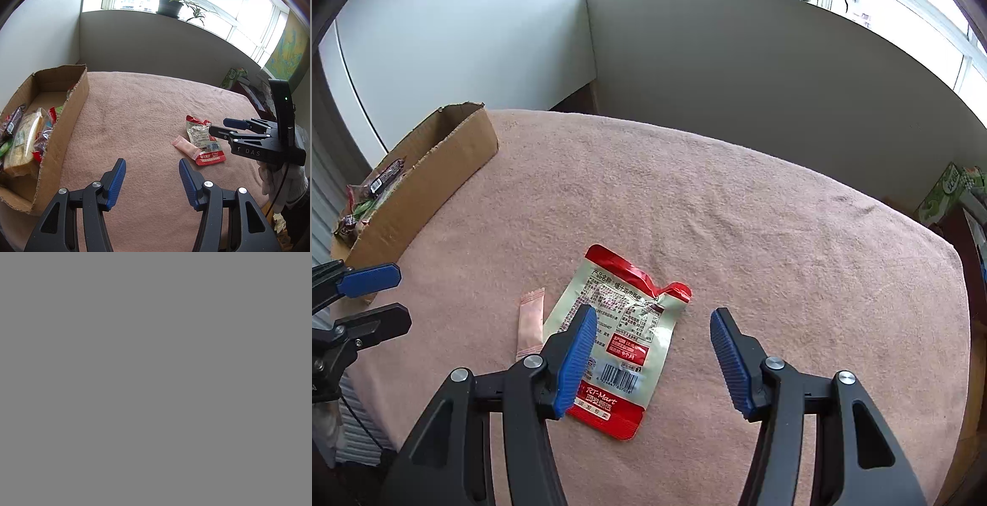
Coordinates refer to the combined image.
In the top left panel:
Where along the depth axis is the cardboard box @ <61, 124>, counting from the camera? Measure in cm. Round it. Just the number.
12
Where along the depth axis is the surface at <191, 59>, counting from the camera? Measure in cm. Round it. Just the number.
73
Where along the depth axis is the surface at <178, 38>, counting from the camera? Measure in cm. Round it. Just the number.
60
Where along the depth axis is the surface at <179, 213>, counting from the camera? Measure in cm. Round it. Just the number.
13
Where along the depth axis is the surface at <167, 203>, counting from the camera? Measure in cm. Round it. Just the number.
14
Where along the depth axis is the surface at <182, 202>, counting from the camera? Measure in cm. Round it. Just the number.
15
